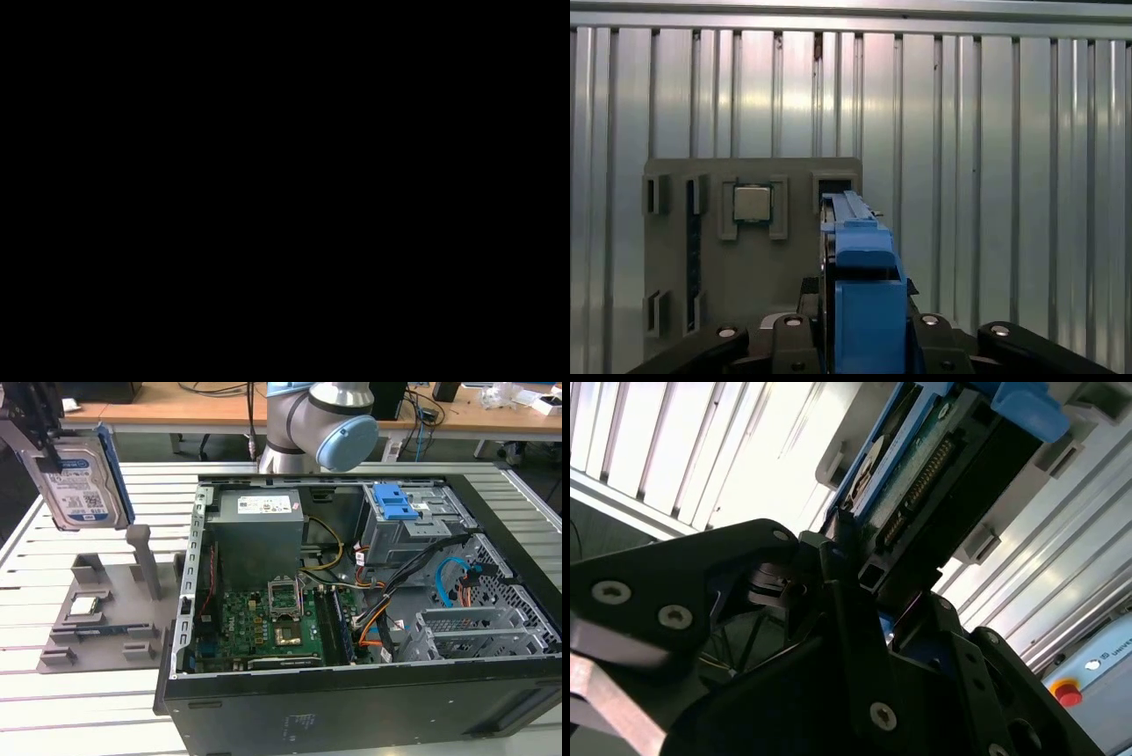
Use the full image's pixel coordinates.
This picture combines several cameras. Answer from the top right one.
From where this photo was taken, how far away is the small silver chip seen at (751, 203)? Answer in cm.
35.8
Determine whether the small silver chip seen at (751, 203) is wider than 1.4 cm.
Yes
